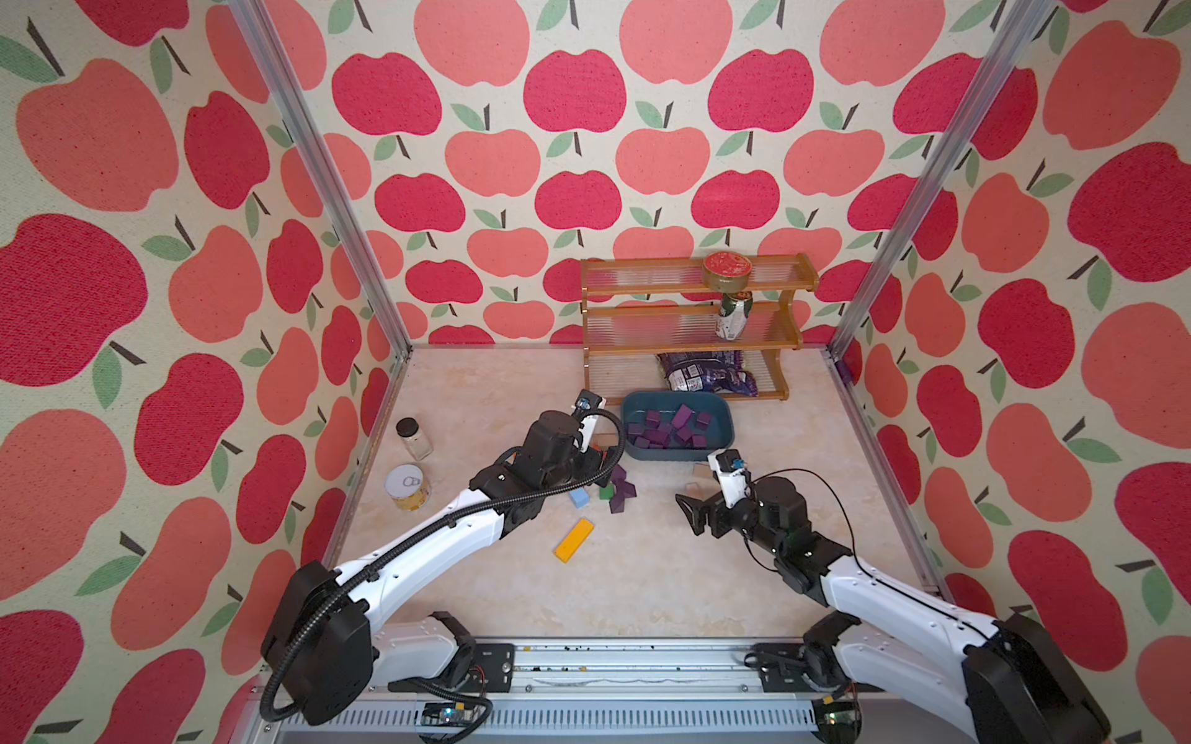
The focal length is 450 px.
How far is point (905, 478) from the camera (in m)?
1.00
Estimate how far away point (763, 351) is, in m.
1.20
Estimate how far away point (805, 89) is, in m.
0.82
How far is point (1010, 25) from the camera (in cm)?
71.4
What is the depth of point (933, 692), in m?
0.51
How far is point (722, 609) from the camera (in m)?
0.82
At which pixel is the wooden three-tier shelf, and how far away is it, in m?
(651, 326), 1.211 m
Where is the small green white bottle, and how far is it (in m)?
(734, 310), 0.960 m
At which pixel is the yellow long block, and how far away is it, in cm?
(580, 532), 90.3 cm
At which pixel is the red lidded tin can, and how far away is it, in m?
(729, 271), 0.905 m
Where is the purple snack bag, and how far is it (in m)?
(683, 371), 1.086 m
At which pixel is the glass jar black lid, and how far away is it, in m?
(409, 428), 0.944 m
